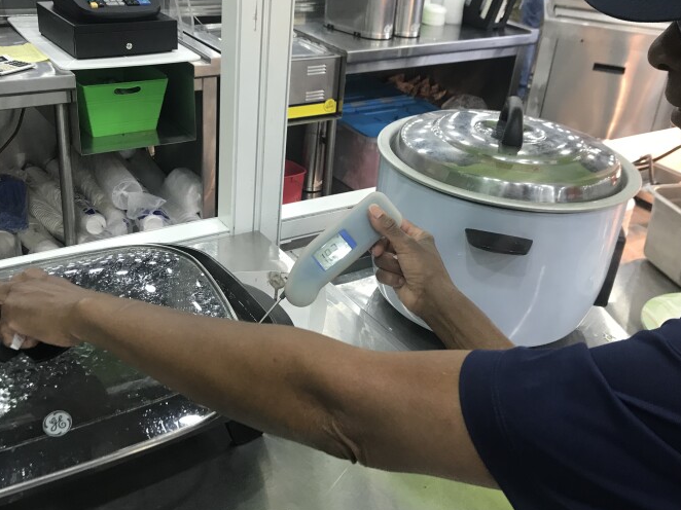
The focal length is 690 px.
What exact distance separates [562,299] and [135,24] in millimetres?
1632

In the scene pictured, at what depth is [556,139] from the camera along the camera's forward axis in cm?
100

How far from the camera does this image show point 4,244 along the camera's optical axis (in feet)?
6.99

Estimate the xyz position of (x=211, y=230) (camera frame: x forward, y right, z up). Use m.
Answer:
(1.18, -0.22, 0.04)

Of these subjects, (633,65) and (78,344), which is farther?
(633,65)

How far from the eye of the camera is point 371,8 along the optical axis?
2.64m

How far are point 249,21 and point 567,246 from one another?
0.55 meters

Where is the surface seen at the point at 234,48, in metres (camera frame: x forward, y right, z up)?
(1.02, -0.16, 0.31)

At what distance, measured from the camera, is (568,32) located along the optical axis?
306 centimetres

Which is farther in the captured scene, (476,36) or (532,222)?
(476,36)

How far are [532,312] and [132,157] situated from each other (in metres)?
2.02

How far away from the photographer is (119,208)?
229 cm

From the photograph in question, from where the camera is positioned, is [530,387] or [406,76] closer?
[530,387]

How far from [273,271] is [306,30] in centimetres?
196

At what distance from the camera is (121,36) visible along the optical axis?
2.06 meters

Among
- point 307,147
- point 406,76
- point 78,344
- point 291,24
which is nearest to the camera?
point 78,344

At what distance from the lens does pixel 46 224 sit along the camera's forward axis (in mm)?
2239

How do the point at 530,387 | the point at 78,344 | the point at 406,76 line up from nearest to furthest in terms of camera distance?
the point at 530,387 → the point at 78,344 → the point at 406,76

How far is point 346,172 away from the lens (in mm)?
2958

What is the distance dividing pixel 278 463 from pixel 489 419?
0.40 m

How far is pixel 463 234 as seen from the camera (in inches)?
35.8

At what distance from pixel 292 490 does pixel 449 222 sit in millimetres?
384

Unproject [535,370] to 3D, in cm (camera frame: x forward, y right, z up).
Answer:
(48, 13, -8)
